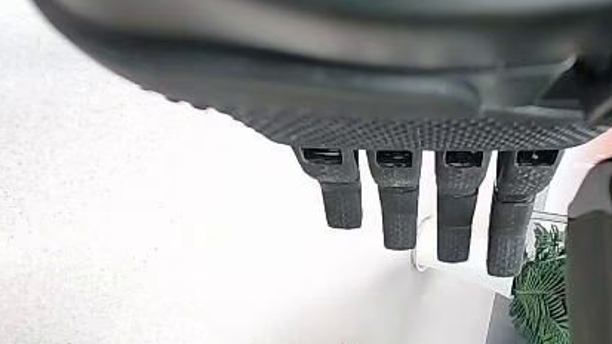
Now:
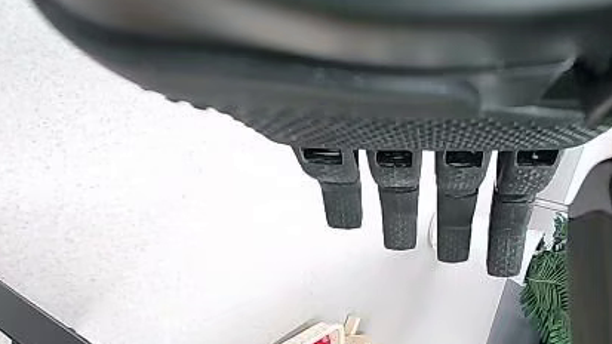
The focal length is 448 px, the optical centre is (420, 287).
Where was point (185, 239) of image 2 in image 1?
[162, 291]
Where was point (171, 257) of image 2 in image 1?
[148, 311]
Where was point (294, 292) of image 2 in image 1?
[280, 331]
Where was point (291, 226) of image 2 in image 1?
[270, 265]
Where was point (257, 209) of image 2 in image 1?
[233, 253]
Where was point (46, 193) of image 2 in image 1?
[13, 263]
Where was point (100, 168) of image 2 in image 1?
[67, 231]
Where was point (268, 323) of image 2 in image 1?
out of view
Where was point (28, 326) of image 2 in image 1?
out of view
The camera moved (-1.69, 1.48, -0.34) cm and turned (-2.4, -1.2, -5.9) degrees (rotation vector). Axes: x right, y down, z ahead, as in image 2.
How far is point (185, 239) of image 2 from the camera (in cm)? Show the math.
Same point in image 1: (162, 291)
Lens distortion: small
Without the rotation = (162, 291) rotated by (2.4, 1.2, 5.9) degrees = (176, 247)
Parallax in x = 176 - 185 = -9 px, too small to triangulate
Depth by eye ≈ 86.7 cm
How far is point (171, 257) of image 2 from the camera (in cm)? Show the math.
Same point in image 1: (148, 311)
Lens distortion: small
Without the rotation = (148, 311) rotated by (2.4, 1.2, 5.9) degrees = (161, 265)
Parallax in x = 161 - 171 = -10 px
Pixels from centre = 161 - 420 = -259 px
Depth = (focal length * move right - pixels from centre * move ahead) / parallax = (448 * (-1.69) - (-259) * (-0.34)) / (-10) = (-757.12 - 88.06) / (-10) = -845.18 / (-10) = 84.5 cm
